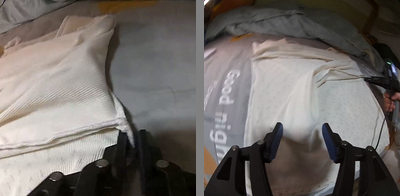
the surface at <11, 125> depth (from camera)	0.158 m
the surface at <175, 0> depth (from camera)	0.249 m
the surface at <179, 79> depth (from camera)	0.141 m
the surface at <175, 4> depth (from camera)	0.238 m
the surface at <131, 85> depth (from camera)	0.156 m
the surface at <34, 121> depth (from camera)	0.151 m
